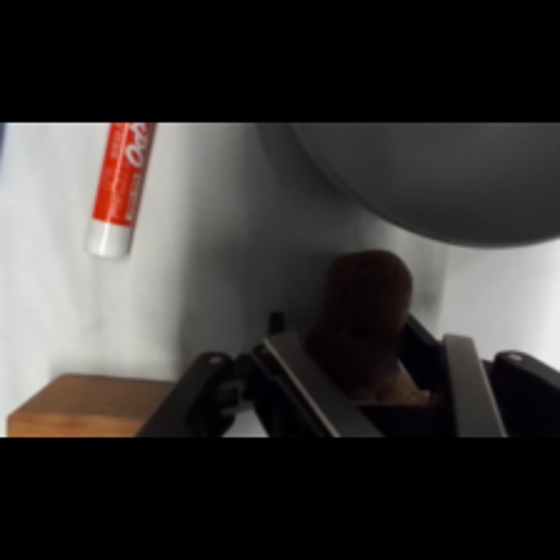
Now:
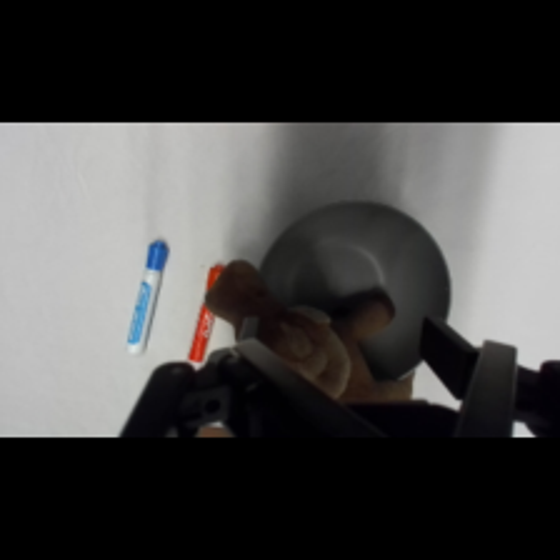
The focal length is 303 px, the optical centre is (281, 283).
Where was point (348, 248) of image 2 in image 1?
out of view
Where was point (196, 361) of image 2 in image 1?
[111, 220]
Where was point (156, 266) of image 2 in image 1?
out of view
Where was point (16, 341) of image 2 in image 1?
out of view
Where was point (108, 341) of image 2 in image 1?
out of view
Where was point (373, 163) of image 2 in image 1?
out of view
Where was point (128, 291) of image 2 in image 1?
out of view
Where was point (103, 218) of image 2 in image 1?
out of view
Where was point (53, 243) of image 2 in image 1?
out of view
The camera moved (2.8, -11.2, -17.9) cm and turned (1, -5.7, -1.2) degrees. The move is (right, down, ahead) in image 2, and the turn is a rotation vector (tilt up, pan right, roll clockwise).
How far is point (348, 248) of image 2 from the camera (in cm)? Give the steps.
Same point in image 1: out of view, so can't triangulate
Estimated depth ~ 31.8 cm
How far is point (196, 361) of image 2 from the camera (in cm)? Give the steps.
Same point in image 1: (111, 220)
Lens distortion: small
Corrected for the turn = (111, 220) rotated by (-1, 5.7, 1.2) degrees = (150, 225)
Parallax in y = 225 - 361 = -136 px
Pixels from centre = 225 - 283 = -58 px
Depth = (focal length * move down - pixels from centre * move ahead) / parallax = (303 * (-11.2) - (-58) * (-17.9)) / (-136) = (-3393.6 - 1038.2) / (-136) = -4431.8 / (-136) = 32.6 cm
